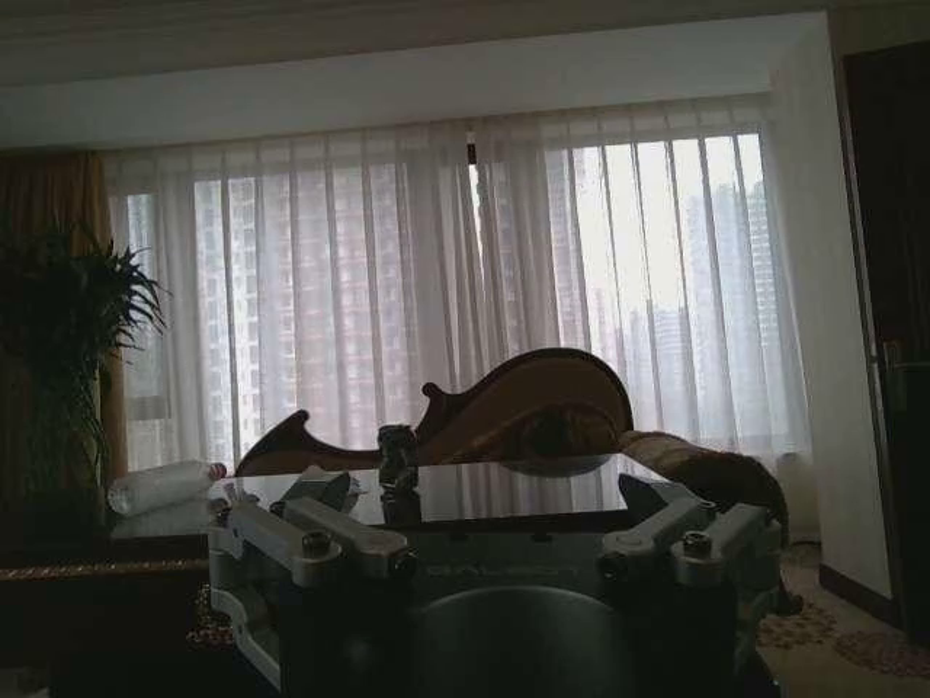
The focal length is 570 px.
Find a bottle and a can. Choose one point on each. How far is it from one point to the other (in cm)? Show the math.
Bottle: at (164, 487), depth ≈ 85.5 cm
Can: at (395, 452), depth ≈ 83.4 cm
Gap in the image plane ≈ 35.9 cm
Depth gap = 85.5 − 83.4 = 2.1 cm
Straight-line distance = √(gap in the image plane² + depth gap²) = √(35.9² + 2.1²) = 36.0 cm
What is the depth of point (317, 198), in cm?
299.0
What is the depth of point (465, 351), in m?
2.927
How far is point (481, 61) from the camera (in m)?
2.225
